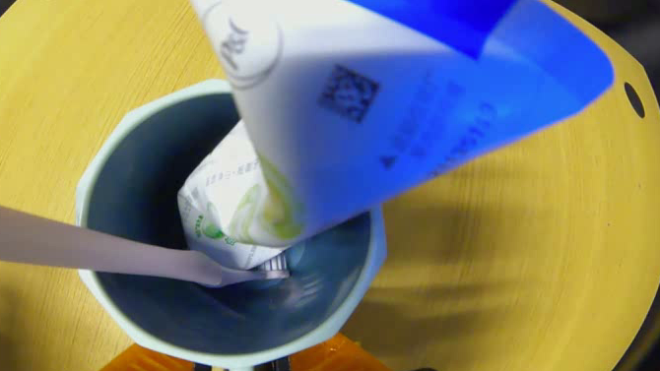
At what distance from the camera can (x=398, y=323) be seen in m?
0.180

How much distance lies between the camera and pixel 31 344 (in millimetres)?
139

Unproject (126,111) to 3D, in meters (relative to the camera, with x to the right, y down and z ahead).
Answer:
(-0.151, -0.064, 0.197)

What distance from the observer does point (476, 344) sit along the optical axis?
0.181m

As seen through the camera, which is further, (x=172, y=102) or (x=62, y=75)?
(x=62, y=75)

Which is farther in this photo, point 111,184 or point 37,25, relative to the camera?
point 37,25

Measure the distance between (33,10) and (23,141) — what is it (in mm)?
277

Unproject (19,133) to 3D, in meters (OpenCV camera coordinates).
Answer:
(-0.282, -0.054, 0.182)

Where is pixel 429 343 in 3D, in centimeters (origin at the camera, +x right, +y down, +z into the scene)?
(7.4, 11.6, 17.9)

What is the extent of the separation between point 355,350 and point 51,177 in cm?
25.2

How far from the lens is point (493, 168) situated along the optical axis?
8.20 inches

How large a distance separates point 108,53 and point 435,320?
1.170 ft

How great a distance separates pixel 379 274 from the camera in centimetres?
18.7

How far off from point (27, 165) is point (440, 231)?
0.333 m

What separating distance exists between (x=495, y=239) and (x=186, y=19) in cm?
31.8

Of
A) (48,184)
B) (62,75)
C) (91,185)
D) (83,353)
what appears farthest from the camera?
(62,75)

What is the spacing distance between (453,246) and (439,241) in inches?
0.45

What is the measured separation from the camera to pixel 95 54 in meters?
0.208

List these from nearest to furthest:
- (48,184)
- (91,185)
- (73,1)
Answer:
(91,185)
(48,184)
(73,1)

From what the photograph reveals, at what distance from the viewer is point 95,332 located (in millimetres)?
154

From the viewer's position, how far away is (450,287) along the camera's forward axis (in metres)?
0.189

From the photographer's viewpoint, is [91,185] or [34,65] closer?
[91,185]

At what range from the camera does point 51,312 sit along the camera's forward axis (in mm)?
152
